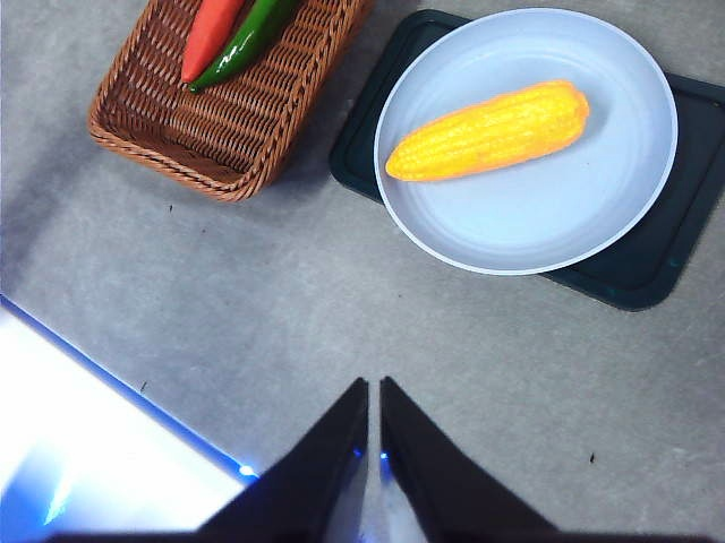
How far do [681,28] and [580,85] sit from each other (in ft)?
0.262

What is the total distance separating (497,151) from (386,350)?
0.524ft

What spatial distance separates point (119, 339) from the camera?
45.0 cm

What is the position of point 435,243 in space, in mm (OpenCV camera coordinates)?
(44, -18, 355)

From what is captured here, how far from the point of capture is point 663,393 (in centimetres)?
31.4

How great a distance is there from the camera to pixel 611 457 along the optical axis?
1.033 ft

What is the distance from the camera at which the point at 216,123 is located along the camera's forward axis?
453 mm

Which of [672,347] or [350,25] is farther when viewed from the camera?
[350,25]

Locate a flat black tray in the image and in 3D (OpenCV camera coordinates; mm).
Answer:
(634, 273), at (169, 2, 330)

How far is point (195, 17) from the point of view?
46.2cm

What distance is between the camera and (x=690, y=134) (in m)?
0.340

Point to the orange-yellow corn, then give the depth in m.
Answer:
(489, 130), 0.335 m

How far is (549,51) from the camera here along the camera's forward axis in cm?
37.4

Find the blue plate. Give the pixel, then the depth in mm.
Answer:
[543, 215], 353 mm

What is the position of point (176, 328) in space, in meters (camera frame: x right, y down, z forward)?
(-0.166, 0.050, 0.435)

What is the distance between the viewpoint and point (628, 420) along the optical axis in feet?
1.039

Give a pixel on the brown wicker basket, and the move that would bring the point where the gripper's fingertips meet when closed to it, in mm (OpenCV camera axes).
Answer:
(220,126), offset (-134, -156, 327)

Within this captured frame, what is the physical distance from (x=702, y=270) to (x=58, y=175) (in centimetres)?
56.9

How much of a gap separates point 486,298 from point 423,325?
0.049 metres

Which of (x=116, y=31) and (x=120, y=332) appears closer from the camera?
(x=120, y=332)

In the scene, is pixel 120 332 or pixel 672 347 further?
pixel 120 332
